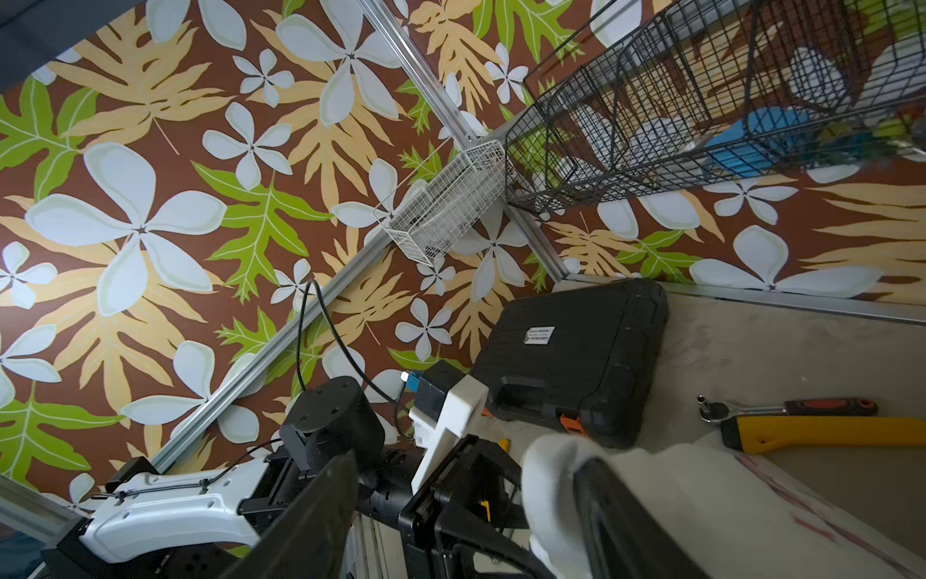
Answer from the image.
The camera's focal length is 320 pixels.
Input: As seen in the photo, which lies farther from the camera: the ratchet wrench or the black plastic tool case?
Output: the black plastic tool case
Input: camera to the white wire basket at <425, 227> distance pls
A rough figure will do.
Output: 25 in
